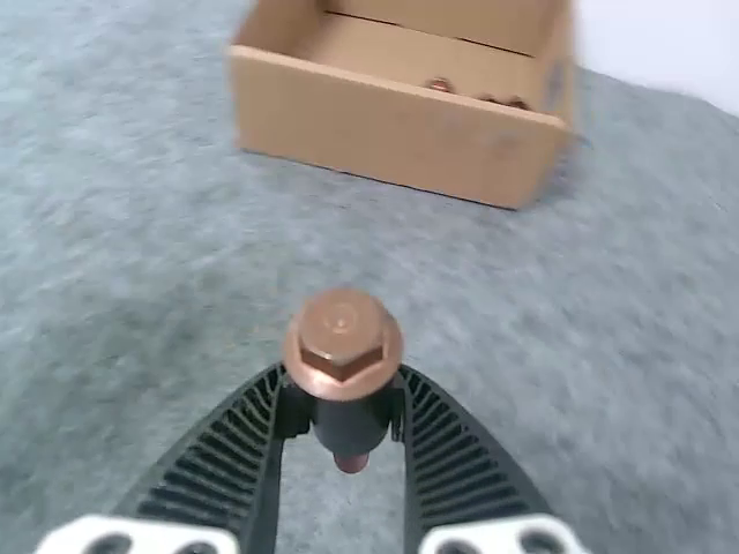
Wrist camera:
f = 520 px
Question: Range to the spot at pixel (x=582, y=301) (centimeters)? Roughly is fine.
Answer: roughly 29 cm

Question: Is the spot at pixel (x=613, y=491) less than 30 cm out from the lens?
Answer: yes

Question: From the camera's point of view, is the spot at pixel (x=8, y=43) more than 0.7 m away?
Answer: no

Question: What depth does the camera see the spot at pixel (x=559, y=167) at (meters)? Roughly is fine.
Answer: roughly 0.36 m

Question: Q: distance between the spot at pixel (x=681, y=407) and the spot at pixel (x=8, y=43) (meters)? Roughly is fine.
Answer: roughly 0.49 m

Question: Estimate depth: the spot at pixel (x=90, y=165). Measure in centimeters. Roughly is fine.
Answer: roughly 31 cm

